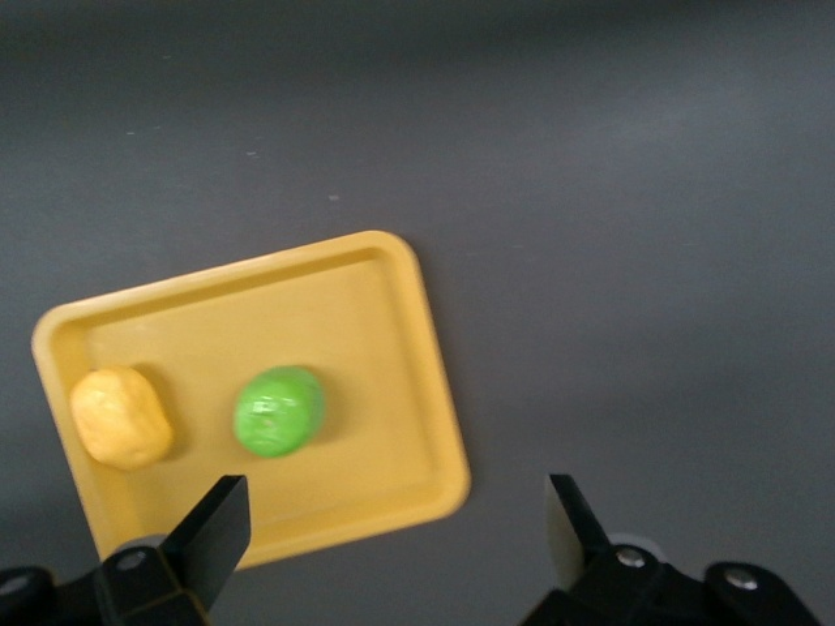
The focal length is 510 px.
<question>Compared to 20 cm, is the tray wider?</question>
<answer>Yes</answer>
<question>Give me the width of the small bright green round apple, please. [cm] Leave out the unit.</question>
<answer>7.2</answer>
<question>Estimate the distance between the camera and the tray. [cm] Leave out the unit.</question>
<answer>46.1</answer>
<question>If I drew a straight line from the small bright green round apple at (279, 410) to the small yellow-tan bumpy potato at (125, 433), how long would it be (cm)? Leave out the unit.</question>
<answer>12.7</answer>
